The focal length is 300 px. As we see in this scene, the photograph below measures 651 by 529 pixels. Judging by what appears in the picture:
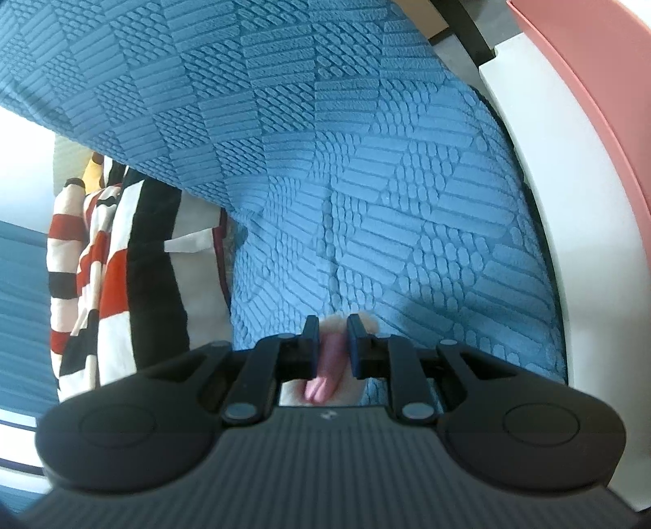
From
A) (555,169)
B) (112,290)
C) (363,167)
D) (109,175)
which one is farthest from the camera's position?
(109,175)

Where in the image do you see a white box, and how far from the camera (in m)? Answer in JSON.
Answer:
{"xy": [549, 204], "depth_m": 0.157}

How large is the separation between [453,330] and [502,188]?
4.08 inches

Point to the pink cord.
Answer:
(329,358)

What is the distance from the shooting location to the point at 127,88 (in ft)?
0.75

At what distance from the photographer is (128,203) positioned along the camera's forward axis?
409 mm

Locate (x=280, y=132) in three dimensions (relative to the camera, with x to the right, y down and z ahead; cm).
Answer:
(-5.2, -13.3, 30.6)

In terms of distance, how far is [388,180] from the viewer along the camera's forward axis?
0.26m

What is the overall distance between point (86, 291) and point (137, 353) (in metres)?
0.30

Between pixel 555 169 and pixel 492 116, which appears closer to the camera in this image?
pixel 555 169

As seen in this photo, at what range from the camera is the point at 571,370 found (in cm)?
12.5

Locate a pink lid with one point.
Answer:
(590, 81)

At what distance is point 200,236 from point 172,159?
0.374 ft

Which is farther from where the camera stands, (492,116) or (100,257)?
(100,257)

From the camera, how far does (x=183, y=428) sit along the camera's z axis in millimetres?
48

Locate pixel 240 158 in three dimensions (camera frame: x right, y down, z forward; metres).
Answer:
(-0.106, -0.116, 0.340)

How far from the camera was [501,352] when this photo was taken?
0.16 m

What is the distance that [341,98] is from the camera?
26.4cm

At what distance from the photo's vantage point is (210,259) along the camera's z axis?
0.40 meters

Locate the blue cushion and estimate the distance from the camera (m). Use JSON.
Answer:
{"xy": [366, 182], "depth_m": 0.276}

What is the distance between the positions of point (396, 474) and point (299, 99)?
29.6 centimetres
